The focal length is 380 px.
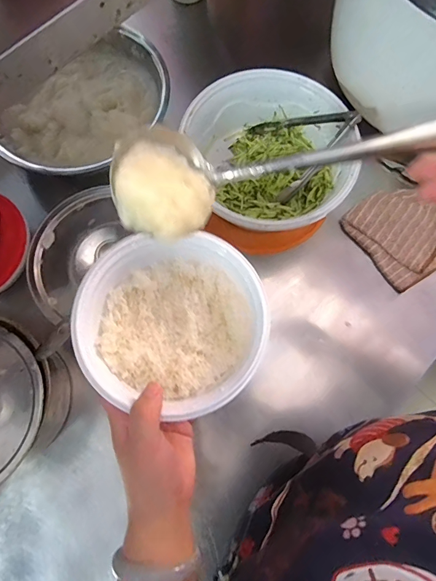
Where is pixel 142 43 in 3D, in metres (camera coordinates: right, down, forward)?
(-0.121, -0.395, 0.616)

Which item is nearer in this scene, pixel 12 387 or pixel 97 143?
pixel 12 387

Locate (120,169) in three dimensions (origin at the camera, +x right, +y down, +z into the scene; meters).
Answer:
(-0.061, -0.075, 0.239)

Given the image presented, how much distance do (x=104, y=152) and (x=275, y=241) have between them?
28.0 centimetres

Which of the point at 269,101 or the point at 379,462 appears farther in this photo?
the point at 269,101

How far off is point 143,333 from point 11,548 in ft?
1.177

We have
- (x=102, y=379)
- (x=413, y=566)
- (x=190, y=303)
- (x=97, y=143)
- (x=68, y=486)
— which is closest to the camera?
(x=413, y=566)

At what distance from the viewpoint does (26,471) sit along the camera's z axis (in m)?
0.500

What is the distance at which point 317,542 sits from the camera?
0.236 m

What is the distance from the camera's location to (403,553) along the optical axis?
0.202 metres

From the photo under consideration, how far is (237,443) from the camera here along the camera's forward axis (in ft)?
2.930

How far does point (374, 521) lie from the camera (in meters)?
0.225

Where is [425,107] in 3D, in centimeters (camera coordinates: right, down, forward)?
(28.7, -25.3, 53.2)

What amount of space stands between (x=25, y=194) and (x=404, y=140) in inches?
26.08

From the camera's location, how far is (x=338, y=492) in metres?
0.261

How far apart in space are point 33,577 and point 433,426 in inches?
19.68

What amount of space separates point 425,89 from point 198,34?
1.654 feet

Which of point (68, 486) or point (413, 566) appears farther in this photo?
point (68, 486)

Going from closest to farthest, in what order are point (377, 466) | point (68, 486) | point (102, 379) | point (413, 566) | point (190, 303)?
point (413, 566) < point (377, 466) < point (102, 379) < point (190, 303) < point (68, 486)

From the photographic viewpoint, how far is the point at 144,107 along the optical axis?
594 millimetres

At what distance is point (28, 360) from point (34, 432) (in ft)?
0.259

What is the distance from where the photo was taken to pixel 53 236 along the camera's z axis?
1.581ft

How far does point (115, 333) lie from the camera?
0.351m
